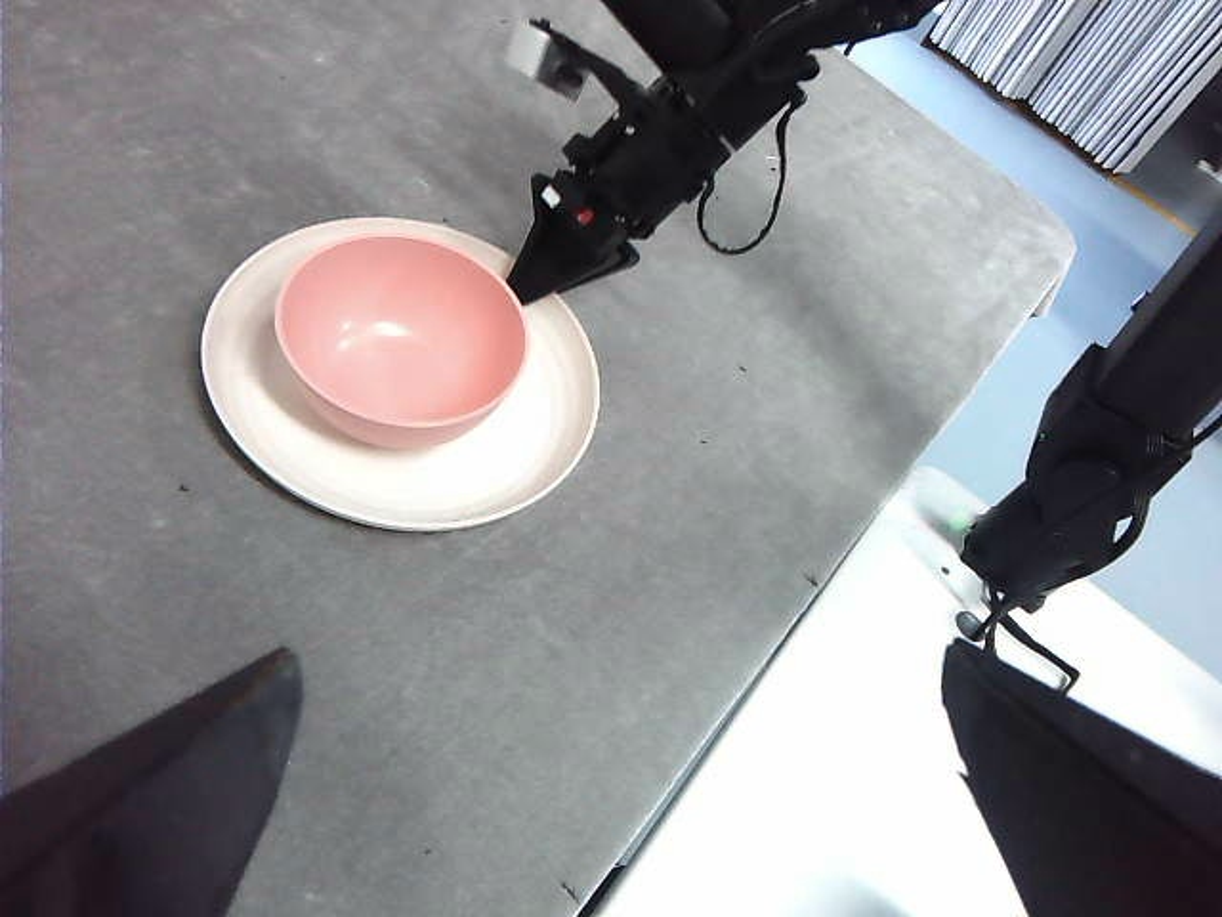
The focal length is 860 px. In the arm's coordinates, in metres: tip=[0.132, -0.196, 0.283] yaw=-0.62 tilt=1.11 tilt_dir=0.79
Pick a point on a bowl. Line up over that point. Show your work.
Bowl: pixel (403, 342)
Going straight down, the gripper lands: below the image
Gap right in the image ≈ -0.056 m
Gap up in the image ≈ 0.309 m
Image right, in the arm's axes = (cos(yaw), sin(yaw)) = (cos(-0.62), sin(-0.62)) = (0.814, -0.581)
Image up, in the arm's axes = (-sin(yaw), cos(yaw)) = (0.581, 0.814)
Move = gap right * image right + gap up * image up = -0.056 * (0.814, -0.581) + 0.309 * (0.581, 0.814) = (0.134, 0.284) m
Target = tip + move = (0.132, -0.196) + (0.134, 0.284) = (0.266, 0.088) m
Distance to move = sqrt(0.134^2 + 0.284^2) = 0.314 m
Lined up before the move (within 0.02 m)? 0.314 >= 0.02, so no
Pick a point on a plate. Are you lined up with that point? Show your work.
Plate: pixel (480, 469)
Going straight down, the gripper lands: below the image
Gap right in the image ≈ -0.004 m
Gap up in the image ≈ 0.239 m
Image right, in the arm's axes = (cos(yaw), sin(yaw)) = (cos(-0.62), sin(-0.62)) = (0.814, -0.581)
Image up, in the arm's axes = (-sin(yaw), cos(yaw)) = (0.581, 0.814)
Move = gap right * image right + gap up * image up = -0.004 * (0.814, -0.581) + 0.239 * (0.581, 0.814) = (0.136, 0.197) m
Target = tip + move = (0.132, -0.196) + (0.136, 0.197) = (0.268, 0.001) m
Distance to move = sqrt(0.136^2 + 0.197^2) = 0.239 m
Lined up (within 0.02 m)? 0.239 >= 0.02, so no
